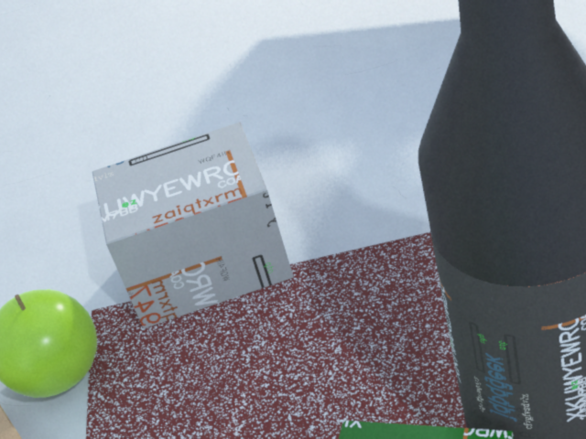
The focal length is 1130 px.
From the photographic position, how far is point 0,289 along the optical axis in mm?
712

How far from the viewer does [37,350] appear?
59.5cm

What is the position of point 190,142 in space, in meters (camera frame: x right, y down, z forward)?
(-0.060, -0.046, 0.663)

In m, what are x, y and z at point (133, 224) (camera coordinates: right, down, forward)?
(-0.088, 0.003, 0.618)

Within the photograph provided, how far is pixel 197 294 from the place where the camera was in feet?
2.132

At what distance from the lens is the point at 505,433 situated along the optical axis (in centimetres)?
46.6

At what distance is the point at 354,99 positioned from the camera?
0.782m

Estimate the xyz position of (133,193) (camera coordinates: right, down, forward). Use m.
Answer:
(-0.091, -0.015, 0.639)

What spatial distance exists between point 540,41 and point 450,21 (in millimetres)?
466

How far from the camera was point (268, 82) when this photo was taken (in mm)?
820

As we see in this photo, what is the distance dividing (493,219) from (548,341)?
0.066m

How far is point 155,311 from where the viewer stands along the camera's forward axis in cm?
65.0

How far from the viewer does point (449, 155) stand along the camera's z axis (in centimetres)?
39.9

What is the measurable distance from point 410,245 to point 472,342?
21.1 centimetres

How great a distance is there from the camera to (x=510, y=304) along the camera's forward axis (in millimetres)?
422

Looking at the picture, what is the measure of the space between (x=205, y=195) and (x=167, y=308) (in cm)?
7.5

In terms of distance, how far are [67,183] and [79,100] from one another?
101mm
